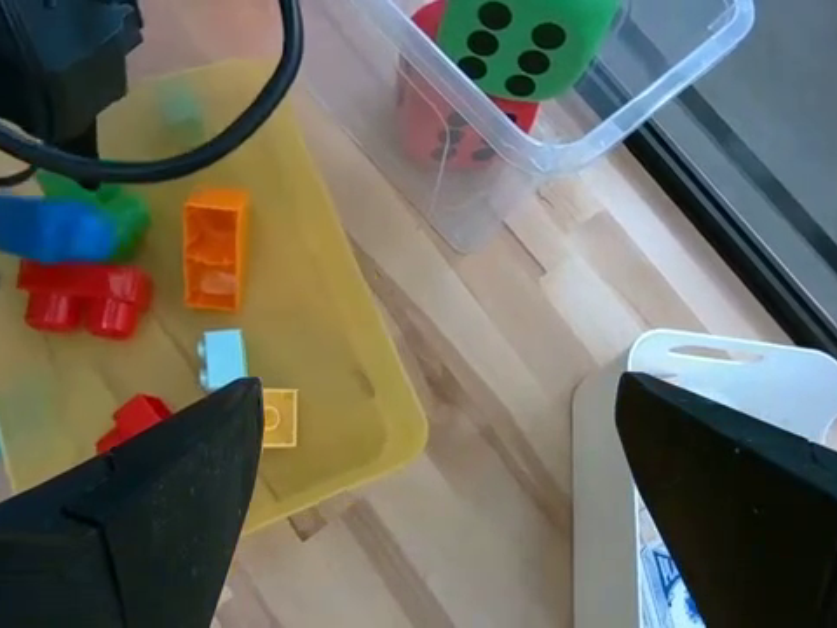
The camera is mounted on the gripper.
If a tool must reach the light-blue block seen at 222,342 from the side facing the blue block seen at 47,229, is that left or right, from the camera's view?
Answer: left
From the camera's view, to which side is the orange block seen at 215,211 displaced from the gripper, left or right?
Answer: left
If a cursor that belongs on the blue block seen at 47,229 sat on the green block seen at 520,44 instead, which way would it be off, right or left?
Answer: right
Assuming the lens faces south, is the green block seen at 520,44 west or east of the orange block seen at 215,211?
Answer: west
